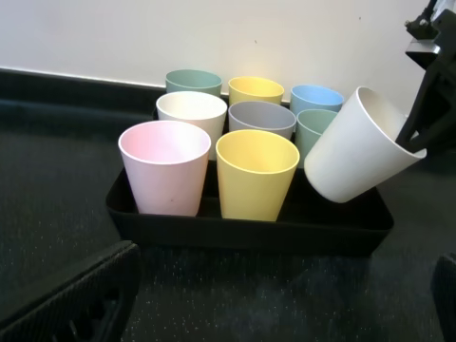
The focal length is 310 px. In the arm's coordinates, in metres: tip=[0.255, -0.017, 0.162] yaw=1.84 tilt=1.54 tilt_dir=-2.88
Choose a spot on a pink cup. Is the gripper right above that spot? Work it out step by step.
Pink cup: pixel (164, 166)
Spot straight below the gripper: below the image
Gap right in the image ≈ -0.084 m
Gap up in the image ≈ 0.135 m
Image right, in the arm's axes = (cos(yaw), sin(yaw)) = (cos(1.84), sin(1.84)) = (-0.266, 0.964)
Image up, in the arm's axes = (-sin(yaw), cos(yaw)) = (-0.964, -0.266)
Move = gap right × image right + gap up × image up = -0.084 × (-0.266, 0.964) + 0.135 × (-0.964, -0.266) = (-0.108, -0.117) m
Target = tip + move = (0.255, -0.017) + (-0.108, -0.117) = (0.147, -0.134) m
Length of the move = √((-0.108)² + (-0.117)²) = 0.159 m
Lined up (within 0.02 m)? 0.159 ≥ 0.02, so no
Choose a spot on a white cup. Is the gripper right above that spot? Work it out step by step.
White cup: pixel (362, 143)
Spot straight below the gripper: below the image
Gap right in the image ≈ 0.058 m
Gap up in the image ≈ 0.142 m
Image right, in the arm's axes = (cos(yaw), sin(yaw)) = (cos(1.84), sin(1.84)) = (-0.266, 0.964)
Image up, in the arm's axes = (-sin(yaw), cos(yaw)) = (-0.964, -0.266)
Move = gap right × image right + gap up × image up = 0.058 × (-0.266, 0.964) + 0.142 × (-0.964, -0.266) = (-0.152, 0.018) m
Target = tip + move = (0.255, -0.017) + (-0.152, 0.018) = (0.103, 0.001) m
Length of the move = √((-0.152)² + 0.018²) = 0.153 m
Lined up (within 0.02 m)? 0.153 ≥ 0.02, so no
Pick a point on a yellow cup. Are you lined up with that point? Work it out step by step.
Yellow cup: pixel (256, 173)
Spot straight below the gripper: below the image
Gap right in the image ≈ -0.014 m
Gap up in the image ≈ 0.143 m
Image right, in the arm's axes = (cos(yaw), sin(yaw)) = (cos(1.84), sin(1.84)) = (-0.266, 0.964)
Image up, in the arm's axes = (-sin(yaw), cos(yaw)) = (-0.964, -0.266)
Move = gap right × image right + gap up × image up = -0.014 × (-0.266, 0.964) + 0.143 × (-0.964, -0.266) = (-0.134, -0.052) m
Target = tip + move = (0.255, -0.017) + (-0.134, -0.052) = (0.121, -0.069) m
Length of the move = √((-0.134)² + (-0.052)²) = 0.144 m
Lined up (within 0.02 m)? 0.144 ≥ 0.02, so no
